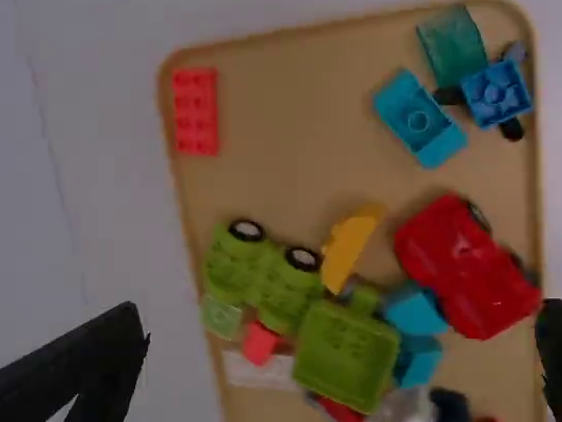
Tell me how much farther the gripper must advance to line up with the glossy red plastic car at column 468, row 271. Use cm. 13.9
Tell me how much farther the gripper must advance to line up with the hollow turquoise block at column 419, row 121. Use cm. 17.6
Tell me how much farther the gripper must advance to line up with the green wheeled plastic vehicle at column 245, row 264. Use cm. 17.7
The gripper needs to line up with the green wheeled plastic vehicle at column 245, row 264; what side-to-side move does that take in cm? Count right as positive. -7.2
How far does the hollow turquoise block at column 419, row 121 sit to either side of the jaws in cm? Use signs: + is right. 5.0
Please say if the glossy red plastic car at column 468, row 271 is on the left or right of the tool. right
